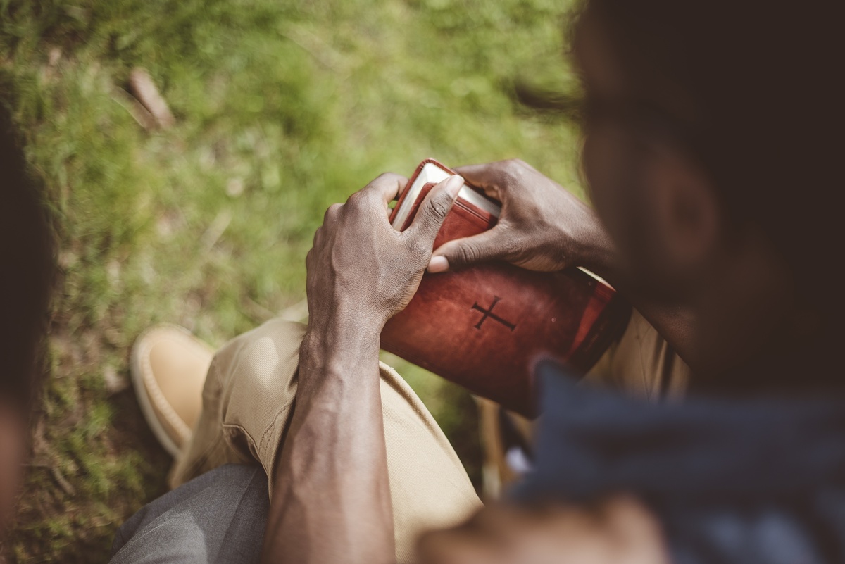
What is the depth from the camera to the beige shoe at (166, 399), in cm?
113.4
